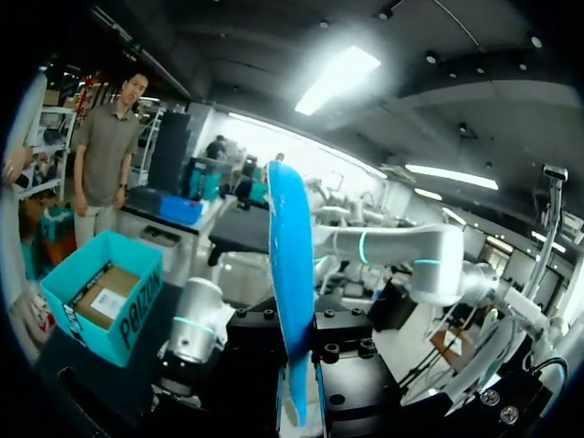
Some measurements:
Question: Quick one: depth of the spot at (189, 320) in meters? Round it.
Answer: roughly 0.3 m

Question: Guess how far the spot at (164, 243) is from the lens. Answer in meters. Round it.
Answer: roughly 1.2 m

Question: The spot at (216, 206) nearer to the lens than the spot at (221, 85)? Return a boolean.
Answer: true

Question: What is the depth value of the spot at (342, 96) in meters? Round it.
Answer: roughly 2.9 m

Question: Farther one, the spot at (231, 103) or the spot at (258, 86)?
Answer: the spot at (231, 103)

